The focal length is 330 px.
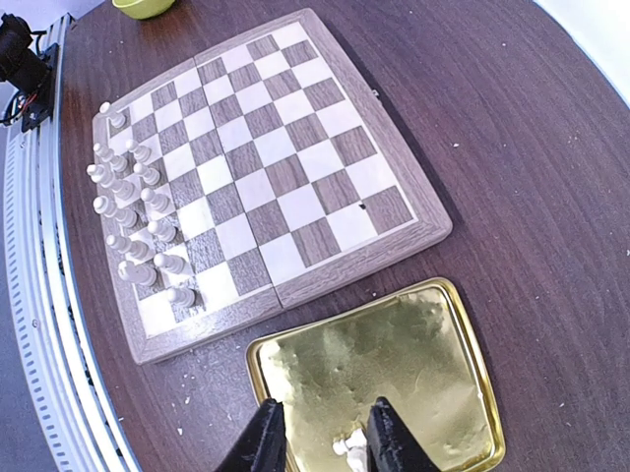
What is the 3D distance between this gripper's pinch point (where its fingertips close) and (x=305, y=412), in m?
0.176

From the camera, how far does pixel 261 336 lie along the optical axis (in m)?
0.263

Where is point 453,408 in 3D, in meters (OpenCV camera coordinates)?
(0.108, 0.142, 0.232)

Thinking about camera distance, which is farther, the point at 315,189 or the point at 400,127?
the point at 400,127

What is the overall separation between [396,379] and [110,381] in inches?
10.55

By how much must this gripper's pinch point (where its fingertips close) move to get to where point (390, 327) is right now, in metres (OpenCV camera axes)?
(0.054, 0.020, 0.161)

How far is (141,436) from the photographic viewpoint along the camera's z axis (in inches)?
9.69

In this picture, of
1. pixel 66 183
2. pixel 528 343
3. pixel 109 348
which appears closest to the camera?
pixel 528 343

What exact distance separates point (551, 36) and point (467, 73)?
0.590ft

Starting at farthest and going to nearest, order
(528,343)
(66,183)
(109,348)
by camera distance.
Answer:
(66,183), (109,348), (528,343)

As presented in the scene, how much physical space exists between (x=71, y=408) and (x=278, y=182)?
0.325 meters

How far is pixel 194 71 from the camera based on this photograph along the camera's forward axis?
0.313m

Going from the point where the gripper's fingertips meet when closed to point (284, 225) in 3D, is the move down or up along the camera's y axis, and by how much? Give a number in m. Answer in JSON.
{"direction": "up", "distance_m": 0.060}

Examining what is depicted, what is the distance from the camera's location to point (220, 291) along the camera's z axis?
0.250m

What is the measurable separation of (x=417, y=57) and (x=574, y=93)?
202mm

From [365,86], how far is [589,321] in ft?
1.003

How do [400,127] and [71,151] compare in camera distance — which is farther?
[71,151]

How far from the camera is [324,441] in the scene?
23.5cm

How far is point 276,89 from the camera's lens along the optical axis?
0.292 meters

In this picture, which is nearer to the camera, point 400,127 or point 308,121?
point 308,121

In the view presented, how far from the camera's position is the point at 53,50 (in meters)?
0.394

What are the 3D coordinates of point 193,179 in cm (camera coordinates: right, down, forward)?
(-11.1, -4.7, 27.8)

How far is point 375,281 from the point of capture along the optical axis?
0.267 meters

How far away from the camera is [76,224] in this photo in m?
0.310

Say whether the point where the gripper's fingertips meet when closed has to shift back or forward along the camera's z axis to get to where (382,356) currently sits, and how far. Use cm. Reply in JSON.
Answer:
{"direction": "forward", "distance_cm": 15.6}

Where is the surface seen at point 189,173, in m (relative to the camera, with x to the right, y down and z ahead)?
(-0.116, -0.053, 0.280)

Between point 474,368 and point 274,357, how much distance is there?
0.164m
